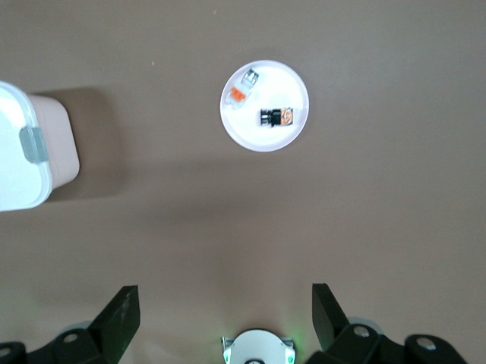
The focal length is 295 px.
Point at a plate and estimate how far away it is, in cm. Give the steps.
Pixel: (259, 137)
Endpoints: (264, 60), (264, 152)
Apparent size = 152 - 60 = 92 px
Actual size: about 18.7 cm
Distance = focal length * actual size / apparent size = 295 * 18.7 / 92 = 60.0 cm
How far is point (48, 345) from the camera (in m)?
0.101
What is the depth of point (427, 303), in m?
0.697
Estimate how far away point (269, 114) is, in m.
0.618
